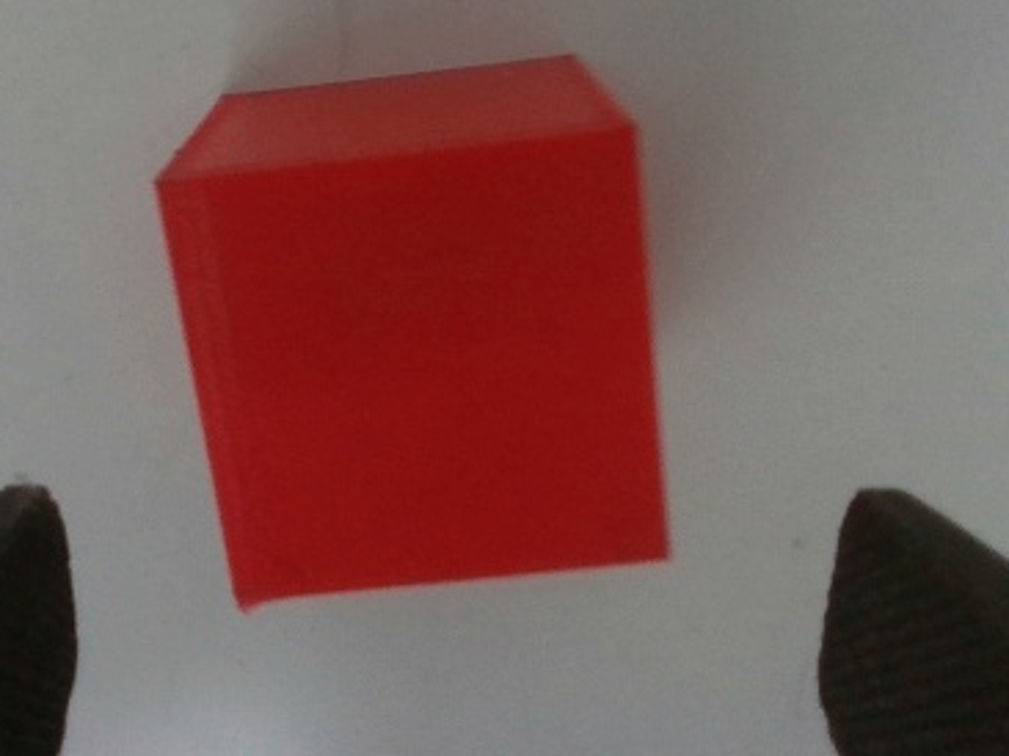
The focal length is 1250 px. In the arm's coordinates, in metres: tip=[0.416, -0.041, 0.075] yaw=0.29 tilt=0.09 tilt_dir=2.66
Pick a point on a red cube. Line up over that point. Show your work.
Red cube: pixel (420, 357)
Spot straight below the gripper: (451, 476)
Gap right in the image ≈ -0.003 m
Gap up in the image ≈ 0.014 m
Image right, in the arm's axes = (cos(yaw), sin(yaw)) = (cos(0.29), sin(0.29)) = (0.958, 0.286)
Image up, in the arm's axes = (-sin(yaw), cos(yaw)) = (-0.286, 0.958)
Move = gap right * image right + gap up * image up = -0.003 * (0.958, 0.286) + 0.014 * (-0.286, 0.958) = (-0.007, 0.013) m
Goal = tip + move = (0.416, -0.041) + (-0.007, 0.013) = (0.409, -0.028) m
Length of the move = sqrt((-0.007)^2 + 0.013^2) = 0.015 m
Lined up before the move (within 0.02 m)? 0.015 < 0.02, so yes
